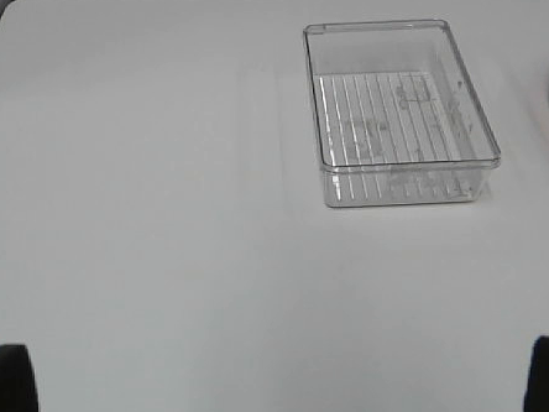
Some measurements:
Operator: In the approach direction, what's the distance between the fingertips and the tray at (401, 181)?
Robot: 13.5 inches
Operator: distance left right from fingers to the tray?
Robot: right: 3.8 inches
